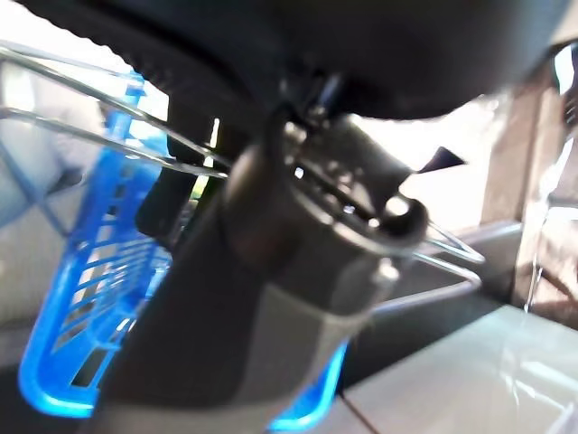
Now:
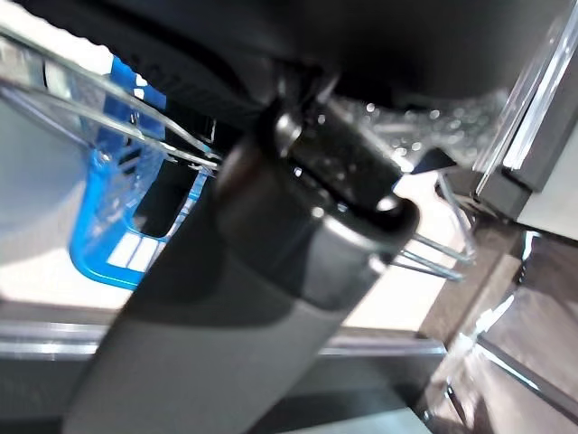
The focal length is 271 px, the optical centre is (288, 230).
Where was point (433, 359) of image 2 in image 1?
[510, 240]
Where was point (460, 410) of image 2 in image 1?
[559, 285]
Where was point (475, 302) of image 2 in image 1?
[532, 162]
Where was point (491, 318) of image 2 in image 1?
[556, 173]
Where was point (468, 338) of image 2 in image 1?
[539, 204]
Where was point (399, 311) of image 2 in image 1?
[452, 207]
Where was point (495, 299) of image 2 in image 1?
[552, 151]
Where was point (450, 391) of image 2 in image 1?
[540, 270]
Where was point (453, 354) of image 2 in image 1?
[530, 230]
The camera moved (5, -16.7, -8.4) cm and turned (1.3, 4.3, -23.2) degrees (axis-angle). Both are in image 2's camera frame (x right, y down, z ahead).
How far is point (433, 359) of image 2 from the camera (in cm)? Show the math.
In image 1: (510, 240)
Lens distortion: small
With the camera's turn undone = (510, 240) rotated by (-1.3, -4.3, 23.2) degrees = (458, 324)
Shift in y = 324 - 359 = -35 px
Pixels from centre = 324 - 230 = 94 px
Depth = (focal length × move down - pixels from centre × move ahead) / shift = (271 × (-16.7) - 94 × (-8.4)) / (-35) = (-4525.7 - (-789.6)) / (-35) = -3736.1 / (-35) = 106.7 cm
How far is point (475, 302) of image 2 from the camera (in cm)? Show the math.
In image 1: (532, 162)
Lens distortion: small
With the camera's turn undone = (532, 162) rotated by (-1.3, -4.3, 23.2) degrees = (503, 263)
Shift in y = 263 - 302 = -39 px
Pixels from centre = 263 - 230 = 33 px
Depth = (focal length × move down - pixels from centre × move ahead) / shift = (271 × (-16.7) - 33 × (-8.4)) / (-39) = (-4525.7 - (-277.2)) / (-39) = -4248.5 / (-39) = 108.9 cm
